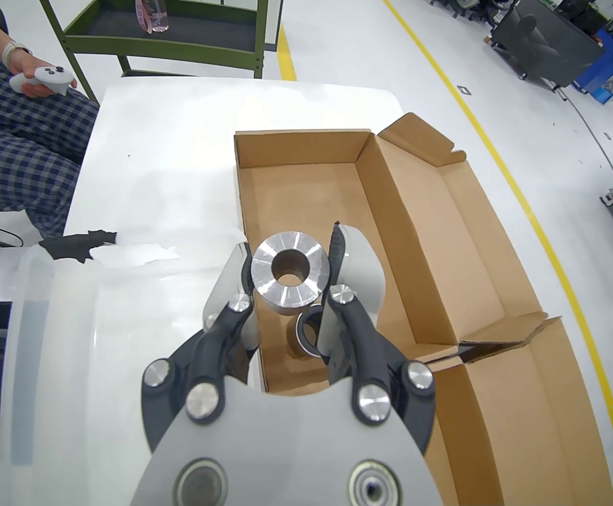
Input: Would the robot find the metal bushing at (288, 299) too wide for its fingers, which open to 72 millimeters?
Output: no
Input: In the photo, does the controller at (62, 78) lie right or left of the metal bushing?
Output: left
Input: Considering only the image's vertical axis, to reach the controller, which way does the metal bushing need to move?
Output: up
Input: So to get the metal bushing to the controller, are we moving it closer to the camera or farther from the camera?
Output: farther
